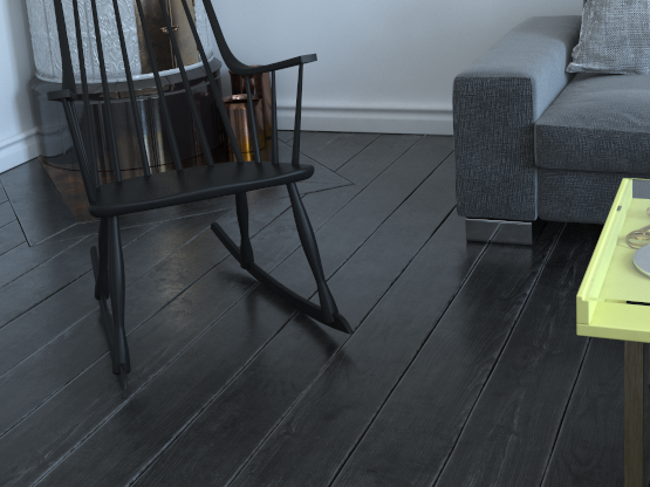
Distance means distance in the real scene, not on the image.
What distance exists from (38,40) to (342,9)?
119 cm

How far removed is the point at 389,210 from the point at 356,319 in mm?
800

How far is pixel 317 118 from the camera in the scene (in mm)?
4211

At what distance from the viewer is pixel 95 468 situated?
196cm

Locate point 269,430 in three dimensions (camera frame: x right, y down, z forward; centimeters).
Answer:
(-11, 36, 205)

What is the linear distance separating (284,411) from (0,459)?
55cm

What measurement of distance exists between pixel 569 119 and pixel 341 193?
952 mm

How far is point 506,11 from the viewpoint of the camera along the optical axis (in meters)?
3.79

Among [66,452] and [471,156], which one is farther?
[471,156]

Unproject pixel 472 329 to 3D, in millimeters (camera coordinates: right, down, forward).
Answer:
(337, 194, 2405)

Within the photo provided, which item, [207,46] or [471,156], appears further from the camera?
[207,46]

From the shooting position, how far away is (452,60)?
3.93 meters

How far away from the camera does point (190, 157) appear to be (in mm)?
3964

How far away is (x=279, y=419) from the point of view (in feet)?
6.85

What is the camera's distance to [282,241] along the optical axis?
303 centimetres

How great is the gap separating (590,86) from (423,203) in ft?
2.11

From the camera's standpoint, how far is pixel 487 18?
3.82 m

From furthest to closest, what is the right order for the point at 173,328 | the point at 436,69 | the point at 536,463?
the point at 436,69 → the point at 173,328 → the point at 536,463

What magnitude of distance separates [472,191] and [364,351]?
717 mm

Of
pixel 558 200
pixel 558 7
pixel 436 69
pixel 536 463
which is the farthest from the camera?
pixel 436 69

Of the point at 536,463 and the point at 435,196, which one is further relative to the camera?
the point at 435,196

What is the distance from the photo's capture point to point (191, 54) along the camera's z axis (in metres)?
3.91

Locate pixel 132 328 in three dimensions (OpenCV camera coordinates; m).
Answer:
(-0.47, 0.20, 2.54)
